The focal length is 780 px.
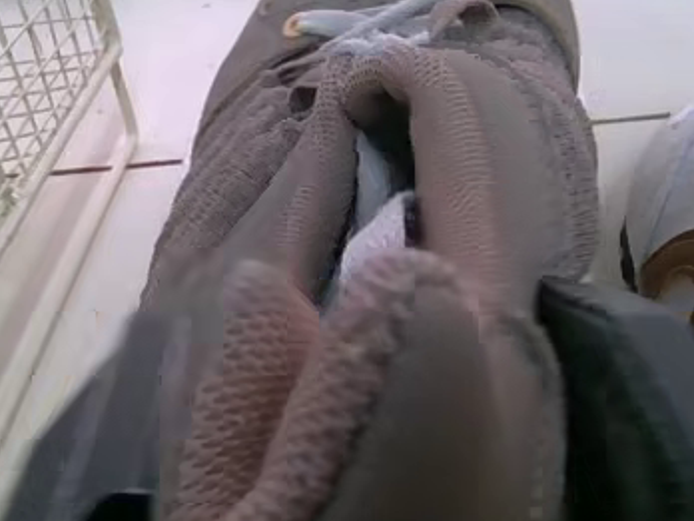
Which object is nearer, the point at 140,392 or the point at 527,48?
the point at 140,392

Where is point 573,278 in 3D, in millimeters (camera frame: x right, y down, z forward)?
(28, 2, 99)

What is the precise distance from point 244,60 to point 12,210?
0.078 m

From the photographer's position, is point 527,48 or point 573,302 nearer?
point 573,302

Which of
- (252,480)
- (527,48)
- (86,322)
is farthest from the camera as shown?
(86,322)

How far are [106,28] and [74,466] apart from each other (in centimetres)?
20.2

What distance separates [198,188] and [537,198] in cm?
5.2

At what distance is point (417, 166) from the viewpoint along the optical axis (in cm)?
9.2

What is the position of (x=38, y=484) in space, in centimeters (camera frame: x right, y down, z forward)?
(-2.6, 1.9, 6.2)

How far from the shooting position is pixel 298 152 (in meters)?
0.101

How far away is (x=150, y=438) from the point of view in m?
0.063

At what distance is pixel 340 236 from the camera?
0.303ft

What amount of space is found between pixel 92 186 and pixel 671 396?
0.651 feet

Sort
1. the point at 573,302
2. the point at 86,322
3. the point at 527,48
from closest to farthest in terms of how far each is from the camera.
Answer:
1. the point at 573,302
2. the point at 527,48
3. the point at 86,322

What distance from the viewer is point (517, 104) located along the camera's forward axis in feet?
0.335

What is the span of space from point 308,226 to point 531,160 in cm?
2.9

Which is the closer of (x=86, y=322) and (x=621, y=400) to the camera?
(x=621, y=400)

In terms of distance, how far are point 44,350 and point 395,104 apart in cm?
12.3

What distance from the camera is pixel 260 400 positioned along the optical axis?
63 mm

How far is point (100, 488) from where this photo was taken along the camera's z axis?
6.0 cm

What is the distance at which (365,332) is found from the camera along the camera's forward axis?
61mm

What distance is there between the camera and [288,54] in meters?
0.139

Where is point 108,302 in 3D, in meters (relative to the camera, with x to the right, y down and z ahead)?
(-0.061, 0.011, 0.193)
